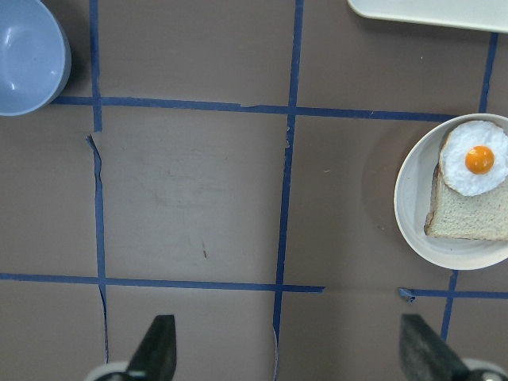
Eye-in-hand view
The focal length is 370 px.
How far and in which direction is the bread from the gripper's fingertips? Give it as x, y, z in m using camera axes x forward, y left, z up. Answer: [0.312, -0.246, 0.024]
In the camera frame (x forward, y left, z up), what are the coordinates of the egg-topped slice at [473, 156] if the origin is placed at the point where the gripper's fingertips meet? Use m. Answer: [0.283, -0.250, 0.099]
